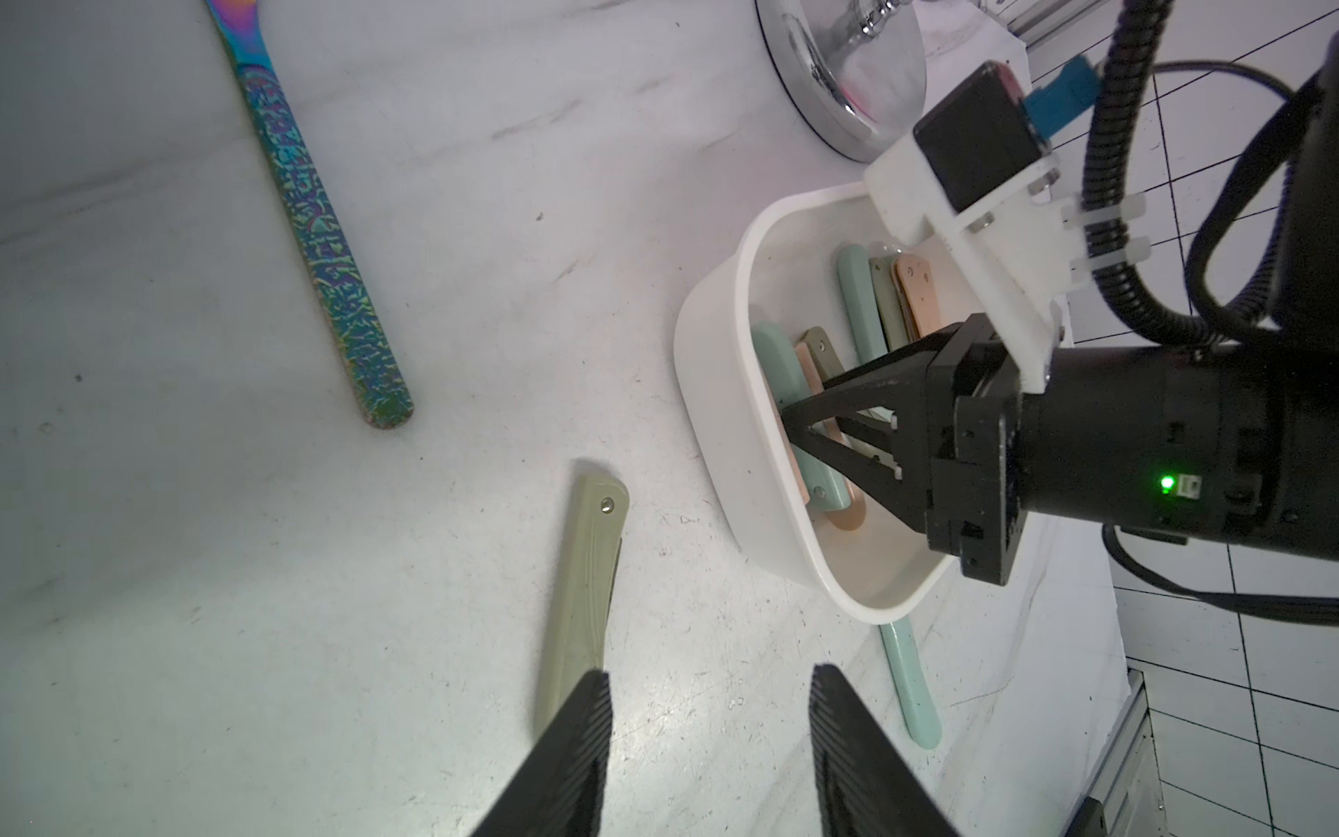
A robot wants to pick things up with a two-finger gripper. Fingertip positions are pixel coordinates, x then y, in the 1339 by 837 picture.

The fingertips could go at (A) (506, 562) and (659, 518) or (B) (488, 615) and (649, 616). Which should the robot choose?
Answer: B

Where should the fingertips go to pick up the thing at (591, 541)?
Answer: [[524, 583], [636, 587]]

